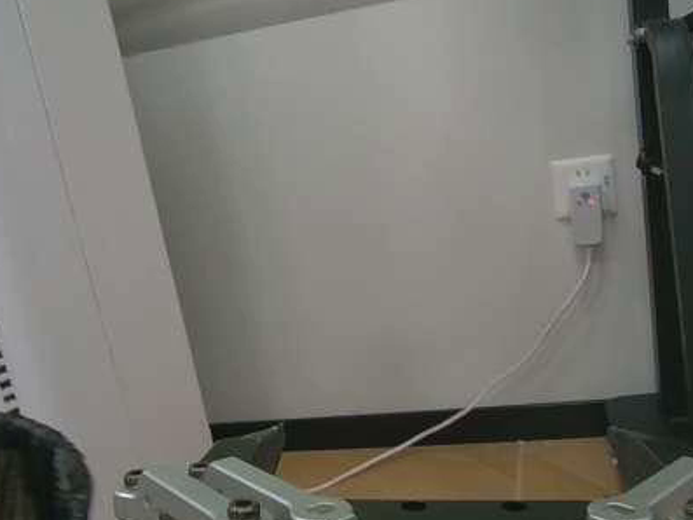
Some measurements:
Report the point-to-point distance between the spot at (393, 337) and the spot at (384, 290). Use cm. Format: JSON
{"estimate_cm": 8.0}
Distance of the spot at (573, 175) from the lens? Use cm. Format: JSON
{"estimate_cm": 96.2}
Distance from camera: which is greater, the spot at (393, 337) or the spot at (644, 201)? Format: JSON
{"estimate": "spot at (393, 337)"}
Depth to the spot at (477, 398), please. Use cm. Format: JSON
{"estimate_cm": 108.4}
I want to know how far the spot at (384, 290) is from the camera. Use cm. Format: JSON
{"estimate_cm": 109.1}
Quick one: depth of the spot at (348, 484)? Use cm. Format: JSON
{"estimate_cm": 105.7}
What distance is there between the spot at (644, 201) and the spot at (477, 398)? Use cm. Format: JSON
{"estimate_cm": 42.4}
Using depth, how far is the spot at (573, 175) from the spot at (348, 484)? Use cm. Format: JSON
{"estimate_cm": 58.0}
